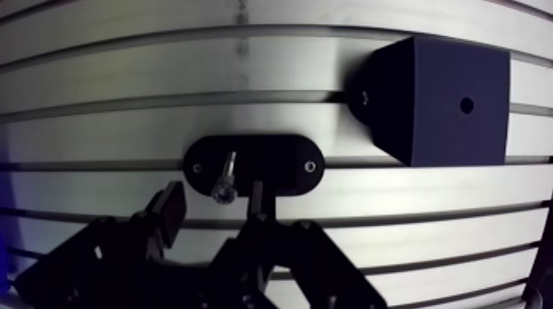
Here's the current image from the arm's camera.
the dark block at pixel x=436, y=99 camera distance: 6.2in.
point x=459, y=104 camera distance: 6.2in.
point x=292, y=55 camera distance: 8.7in.
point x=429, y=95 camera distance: 6.2in.
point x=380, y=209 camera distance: 9.7in.
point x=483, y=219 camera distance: 9.9in.
